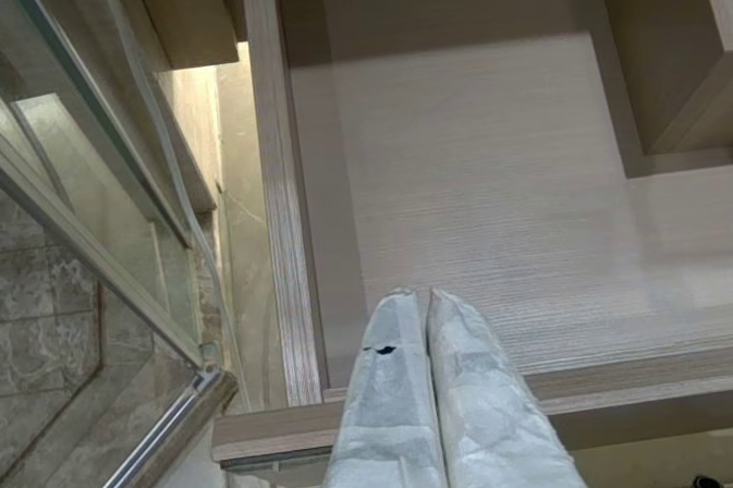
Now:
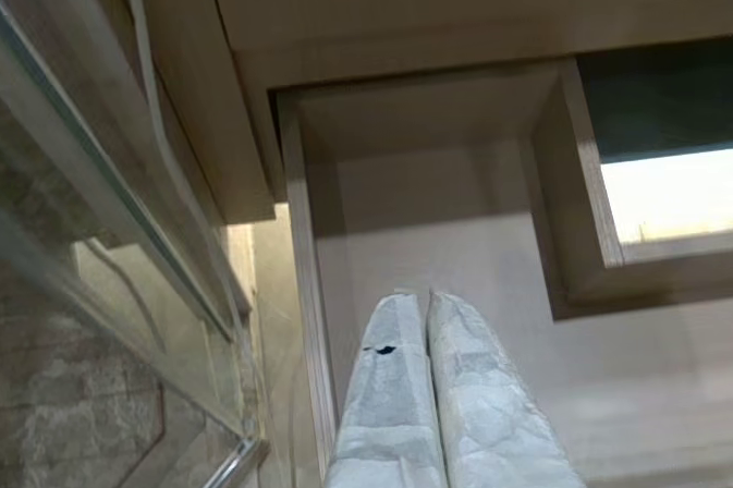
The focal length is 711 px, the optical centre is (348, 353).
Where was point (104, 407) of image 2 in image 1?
[24, 334]
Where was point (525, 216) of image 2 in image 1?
[582, 38]
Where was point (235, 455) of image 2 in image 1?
[191, 392]
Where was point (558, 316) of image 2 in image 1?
[632, 172]
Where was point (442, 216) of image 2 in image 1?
[463, 39]
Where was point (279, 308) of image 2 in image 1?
[250, 211]
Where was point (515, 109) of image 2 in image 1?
out of view
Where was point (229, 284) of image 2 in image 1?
[175, 156]
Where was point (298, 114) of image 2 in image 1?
out of view
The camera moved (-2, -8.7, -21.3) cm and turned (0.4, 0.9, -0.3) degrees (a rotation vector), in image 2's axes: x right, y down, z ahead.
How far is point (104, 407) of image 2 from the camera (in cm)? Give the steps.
In image 1: (24, 334)
Lens distortion: small
Without the rotation = (24, 334) rotated by (-0.4, -0.9, 0.3) degrees = (11, 337)
Shift in x = 11 - 104 = -93 px
Pixels from centre = 11 - 348 = -337 px
Depth = (focal length * move right - pixels from centre * move ahead) / shift = (711 * (-2) - (-337) * (-21.3)) / (-93) = (-1422 - 7178.1) / (-93) = -8600.1 / (-93) = 92.5 cm
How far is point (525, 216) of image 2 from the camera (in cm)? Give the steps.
In image 1: (582, 38)
Lens distortion: small
Without the rotation = (582, 38) rotated by (-0.4, -0.9, 0.3) degrees = (571, 47)
Shift in y = 47 - 216 = -169 px
Pixels from centre = 47 - 353 = -306 px
Depth = (focal length * move down - pixels from centre * move ahead) / shift = (711 * (-8.7) - (-306) * (-21.3)) / (-169) = (-6185.7 - 6517.8) / (-169) = -12703.5 / (-169) = 75.2 cm
